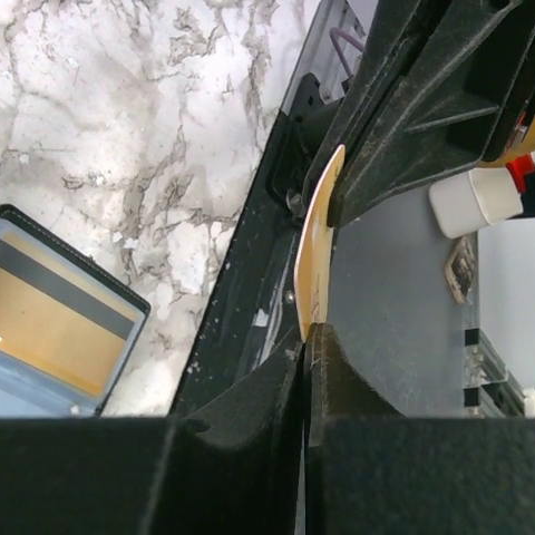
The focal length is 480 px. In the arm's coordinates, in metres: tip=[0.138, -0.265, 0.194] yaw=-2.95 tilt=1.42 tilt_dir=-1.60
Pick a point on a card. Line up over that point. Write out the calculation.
Card: pixel (315, 251)
Going straight down, the gripper lands at: (25, 396)
Offset right in the picture ≈ -0.012 m (as if seen from straight overhead; perspective puts the point's pixel right of the landing spot)
Offset up in the picture ≈ 0.020 m
Picture right, in the arm's axes = (cos(yaw), sin(yaw)) = (cos(-2.95), sin(-2.95)) = (-0.982, -0.190)
Picture up, in the arm's axes = (-sin(yaw), cos(yaw)) = (0.190, -0.982)
Move = offset right × picture right + offset up × picture up = -0.012 × (-0.982, -0.190) + 0.020 × (0.190, -0.982) = (0.016, -0.017) m
New position = tip + move = (0.138, -0.265) + (0.016, -0.017) = (0.154, -0.282) m
Length of the move = √(0.016² + (-0.017)²) = 0.023 m
Lined up before the move (within 0.02 m)? 0.023 ≥ 0.02, so no
